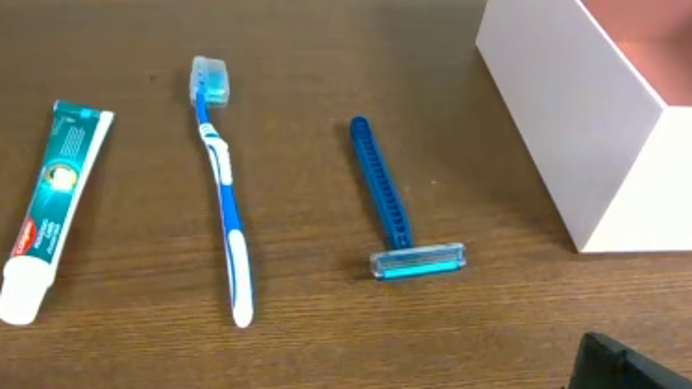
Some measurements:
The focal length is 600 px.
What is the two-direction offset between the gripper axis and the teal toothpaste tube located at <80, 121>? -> Shift 11.6 centimeters to the left and 5.9 centimeters down.
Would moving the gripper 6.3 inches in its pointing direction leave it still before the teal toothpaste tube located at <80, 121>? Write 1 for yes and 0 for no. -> 1
